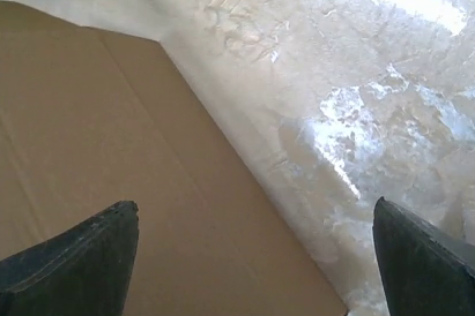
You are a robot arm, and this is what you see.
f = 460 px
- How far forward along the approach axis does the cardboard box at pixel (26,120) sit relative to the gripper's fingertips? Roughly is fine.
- The cardboard box at pixel (26,120) lies ahead of the gripper tips, along the gripper axis, by 4 cm.
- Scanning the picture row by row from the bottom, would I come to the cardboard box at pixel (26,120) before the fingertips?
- No.
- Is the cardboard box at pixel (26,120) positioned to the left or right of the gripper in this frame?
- From the hand's current position, the cardboard box at pixel (26,120) is to the left.
